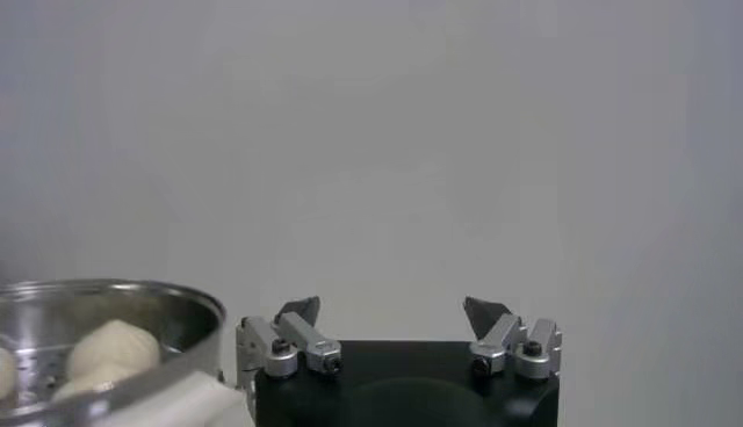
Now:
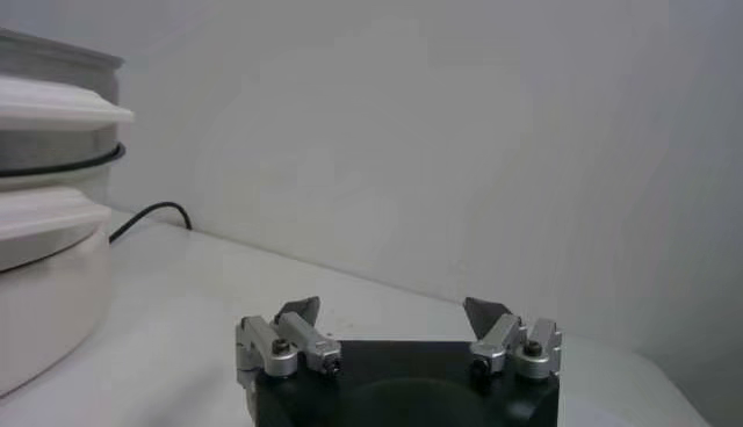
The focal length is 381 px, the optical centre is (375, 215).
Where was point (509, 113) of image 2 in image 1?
[570, 293]
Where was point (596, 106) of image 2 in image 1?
[661, 284]
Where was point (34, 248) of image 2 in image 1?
out of view
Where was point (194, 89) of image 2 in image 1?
[277, 277]
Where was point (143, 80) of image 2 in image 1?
[236, 270]
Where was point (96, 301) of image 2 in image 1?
out of view
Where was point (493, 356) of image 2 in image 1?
on the gripper
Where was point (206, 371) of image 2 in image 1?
out of view
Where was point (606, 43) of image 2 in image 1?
[658, 226]
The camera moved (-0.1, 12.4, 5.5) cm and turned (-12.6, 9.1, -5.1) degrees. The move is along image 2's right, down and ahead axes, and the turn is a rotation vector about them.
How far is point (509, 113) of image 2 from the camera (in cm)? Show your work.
Match in image 1: (570, 293)
Lens distortion: small
Corrected for the turn = (570, 293) rotated by (12.6, -9.1, 5.1) degrees = (492, 219)
Disparity in y = 219 - 113 = 106 px
Pixels from centre = 219 - 215 = 4 px
Depth = (focal length * move down - pixels from centre * move ahead) / disparity = (381 * 12.4 - 4 * 5.5) / 106 = (4724.4 - 22) / 106 = 4702.4 / 106 = 44.4 cm
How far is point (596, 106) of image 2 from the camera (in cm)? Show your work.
Match in image 1: (661, 284)
Lens distortion: small
Corrected for the turn = (661, 284) rotated by (12.6, -9.1, 5.1) degrees = (569, 217)
Disparity in y = 217 - 106 = 111 px
Pixels from centre = 217 - 215 = 2 px
Depth = (focal length * move down - pixels from centre * move ahead) / disparity = (381 * 12.4 - 2 * 5.5) / 111 = (4724.4 - 11) / 111 = 4713.4 / 111 = 42.5 cm
